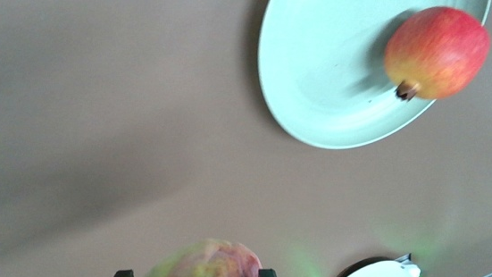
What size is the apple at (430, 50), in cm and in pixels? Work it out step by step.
Physical size ≈ 7.5 cm
Opposite edges: (403, 23), (465, 85)
Size in pixels = √((465 − 403)² + (85 − 23)²) = 88 px
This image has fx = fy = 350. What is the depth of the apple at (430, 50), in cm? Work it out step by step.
Depth = focal length × physical size ÷ size in pixels = 350 × 7.5 ÷ 88 = 29.8 cm
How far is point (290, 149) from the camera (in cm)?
38.1
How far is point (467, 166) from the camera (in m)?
0.48
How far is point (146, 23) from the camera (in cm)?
27.2
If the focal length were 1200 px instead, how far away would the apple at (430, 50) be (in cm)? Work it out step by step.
Depth = focal length × physical size ÷ size in pixels = 1200 × 7.5 ÷ 88 = 102.3 cm
